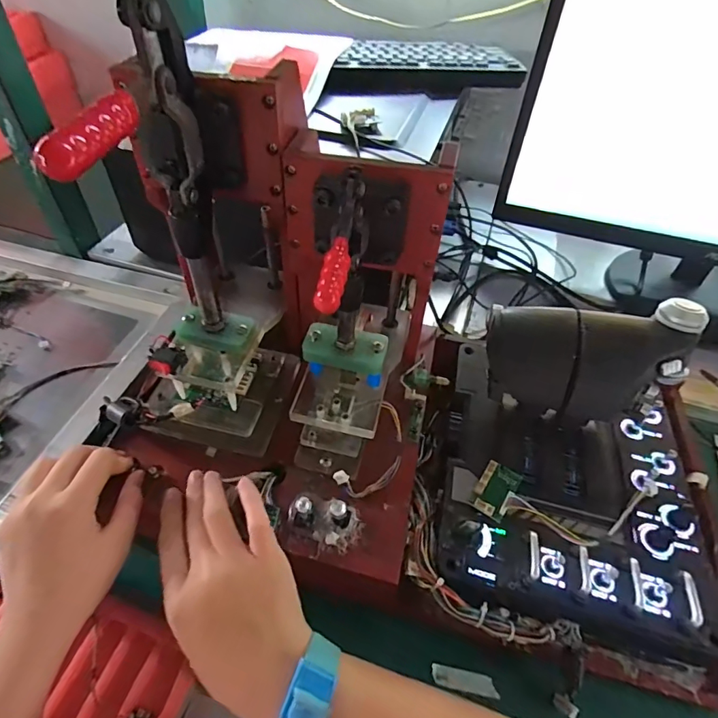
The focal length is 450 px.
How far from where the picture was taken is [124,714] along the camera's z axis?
0.49 m

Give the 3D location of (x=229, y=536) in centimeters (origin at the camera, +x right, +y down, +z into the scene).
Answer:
(-8.2, 11.1, 28.2)

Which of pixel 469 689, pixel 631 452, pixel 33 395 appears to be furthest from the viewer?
pixel 33 395

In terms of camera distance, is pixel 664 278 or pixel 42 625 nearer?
pixel 42 625

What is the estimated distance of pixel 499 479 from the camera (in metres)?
0.36

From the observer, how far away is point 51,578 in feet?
0.88

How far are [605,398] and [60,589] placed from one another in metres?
0.41

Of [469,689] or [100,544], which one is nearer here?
[100,544]

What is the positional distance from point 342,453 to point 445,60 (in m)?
0.49

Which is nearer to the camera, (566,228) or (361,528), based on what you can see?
(361,528)

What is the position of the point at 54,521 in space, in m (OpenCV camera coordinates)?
(-0.190, 0.101, 0.273)

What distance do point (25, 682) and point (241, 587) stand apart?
0.14 meters

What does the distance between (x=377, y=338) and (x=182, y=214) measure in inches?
6.27

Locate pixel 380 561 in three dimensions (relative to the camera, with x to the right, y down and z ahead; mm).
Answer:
(14, 139, 321)

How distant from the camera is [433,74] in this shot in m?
0.55

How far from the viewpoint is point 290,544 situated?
0.32m

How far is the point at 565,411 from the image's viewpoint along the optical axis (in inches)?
14.82

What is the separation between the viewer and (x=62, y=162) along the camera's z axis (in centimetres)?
17.2

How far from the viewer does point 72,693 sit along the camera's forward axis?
486 mm

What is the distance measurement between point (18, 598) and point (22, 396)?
0.911 feet

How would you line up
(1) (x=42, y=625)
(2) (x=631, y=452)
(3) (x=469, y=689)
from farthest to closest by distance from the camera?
(2) (x=631, y=452)
(3) (x=469, y=689)
(1) (x=42, y=625)

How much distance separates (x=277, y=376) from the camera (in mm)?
399

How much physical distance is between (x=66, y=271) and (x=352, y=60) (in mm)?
468
